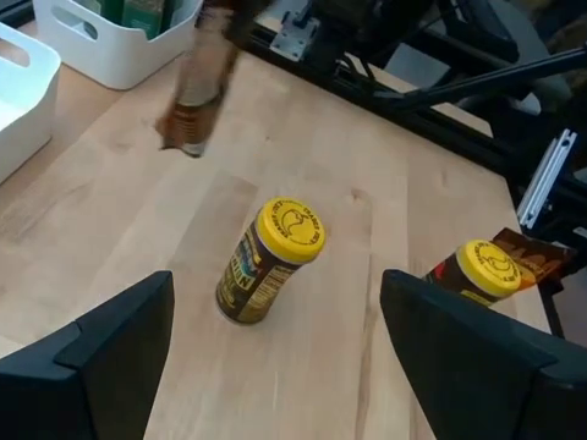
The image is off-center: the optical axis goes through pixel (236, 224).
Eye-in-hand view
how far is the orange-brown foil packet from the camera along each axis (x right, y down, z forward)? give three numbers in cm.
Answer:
[-3.0, -8.2, 25.9]
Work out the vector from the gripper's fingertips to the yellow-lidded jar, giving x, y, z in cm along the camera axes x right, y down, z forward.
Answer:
[1.2, 0.4, 15.4]
